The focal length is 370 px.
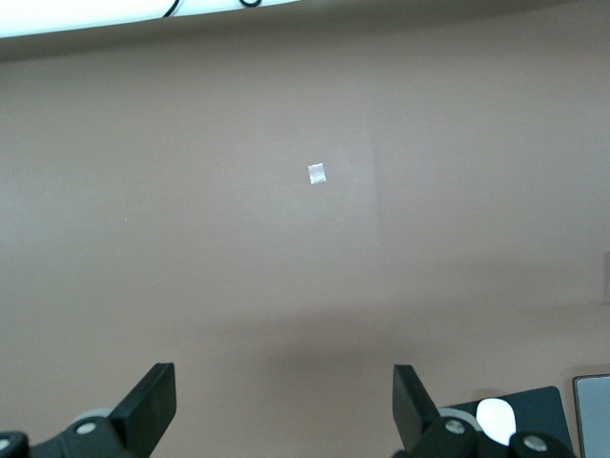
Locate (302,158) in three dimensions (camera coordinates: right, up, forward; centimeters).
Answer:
(-0.9, 11.8, 58.9)

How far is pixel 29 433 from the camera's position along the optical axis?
2.078 ft

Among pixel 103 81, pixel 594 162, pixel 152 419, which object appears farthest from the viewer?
pixel 103 81

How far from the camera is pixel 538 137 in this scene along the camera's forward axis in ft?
1.859

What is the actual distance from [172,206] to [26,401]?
0.426 m

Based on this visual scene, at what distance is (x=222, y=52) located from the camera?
587 mm

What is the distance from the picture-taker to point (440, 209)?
0.581m

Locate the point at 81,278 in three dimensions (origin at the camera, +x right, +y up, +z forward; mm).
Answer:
(-383, -76, 620)

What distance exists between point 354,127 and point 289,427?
49.9 cm

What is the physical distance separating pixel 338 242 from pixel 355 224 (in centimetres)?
3.9

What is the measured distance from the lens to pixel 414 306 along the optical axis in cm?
59.0

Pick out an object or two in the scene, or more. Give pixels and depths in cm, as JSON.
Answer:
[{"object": "mouse", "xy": [495, 417], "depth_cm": 56.4}]

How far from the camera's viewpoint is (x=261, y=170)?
1.947 feet

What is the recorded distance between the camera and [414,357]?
23.35 inches

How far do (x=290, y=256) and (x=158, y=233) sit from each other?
0.221 meters

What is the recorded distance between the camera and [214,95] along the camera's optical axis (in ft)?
1.940

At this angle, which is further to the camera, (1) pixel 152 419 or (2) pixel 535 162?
(2) pixel 535 162

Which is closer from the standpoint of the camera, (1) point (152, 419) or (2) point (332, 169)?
(1) point (152, 419)
